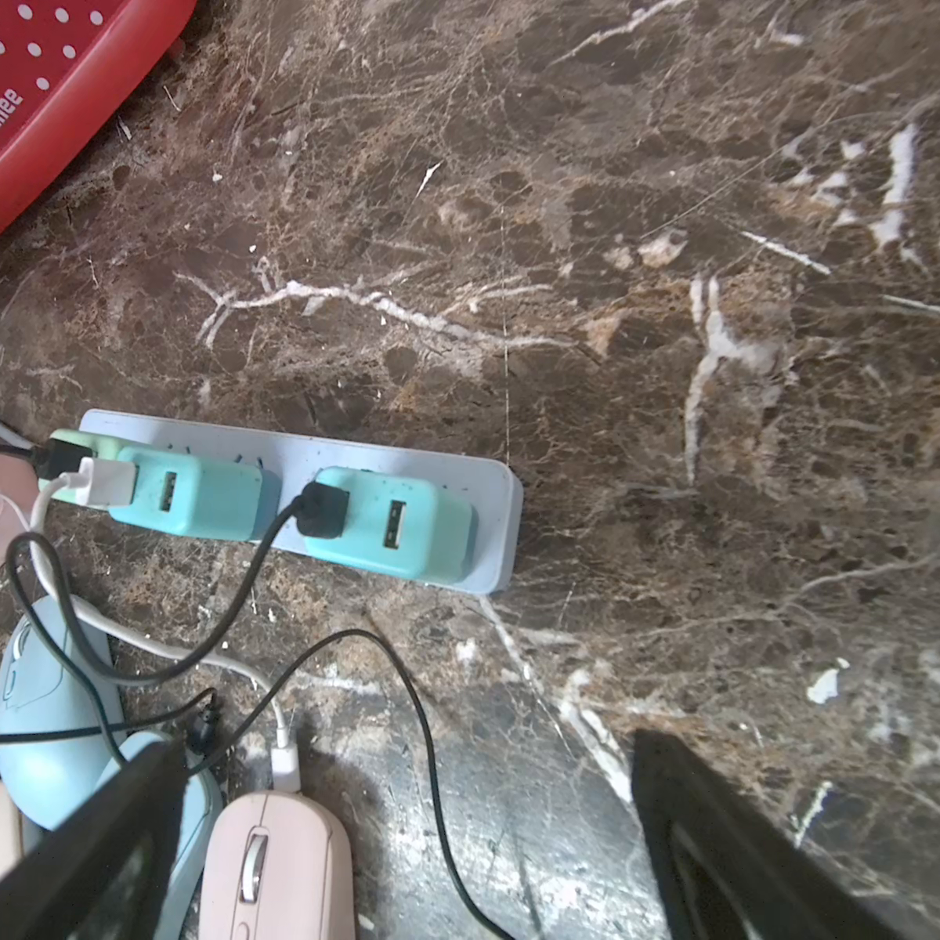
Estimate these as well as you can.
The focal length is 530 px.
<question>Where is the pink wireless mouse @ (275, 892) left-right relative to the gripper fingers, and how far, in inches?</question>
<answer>1.9 inches to the left</answer>
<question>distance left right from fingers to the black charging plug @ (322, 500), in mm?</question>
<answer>24 millimetres to the left</answer>
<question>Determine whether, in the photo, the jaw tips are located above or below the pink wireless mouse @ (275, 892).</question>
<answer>above</answer>
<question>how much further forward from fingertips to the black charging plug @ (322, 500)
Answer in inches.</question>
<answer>2.2 inches</answer>
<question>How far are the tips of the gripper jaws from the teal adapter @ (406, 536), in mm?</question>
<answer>57 millimetres</answer>
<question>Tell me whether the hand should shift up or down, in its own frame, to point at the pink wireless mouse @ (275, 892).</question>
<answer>down</answer>
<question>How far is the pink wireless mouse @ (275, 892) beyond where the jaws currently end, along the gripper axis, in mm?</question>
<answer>41 millimetres</answer>
